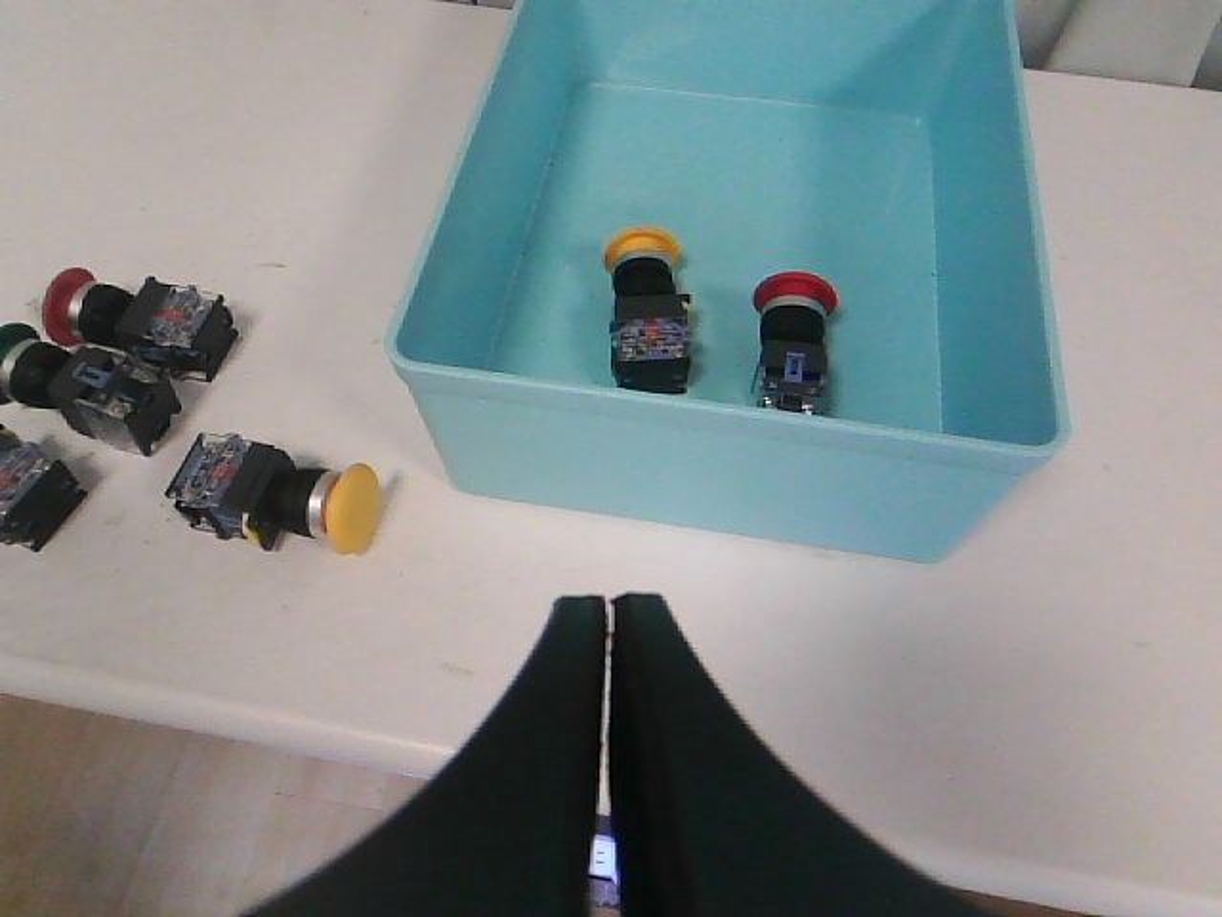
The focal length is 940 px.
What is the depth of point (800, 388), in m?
0.406
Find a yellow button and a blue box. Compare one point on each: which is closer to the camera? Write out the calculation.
Yellow button: pixel (354, 497), depth: about 38.8 cm
Blue box: pixel (842, 142), depth: about 54.0 cm
Comparison: 38.8 < 54.0
Closer to the camera: yellow button
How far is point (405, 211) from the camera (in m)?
0.516
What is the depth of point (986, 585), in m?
0.398
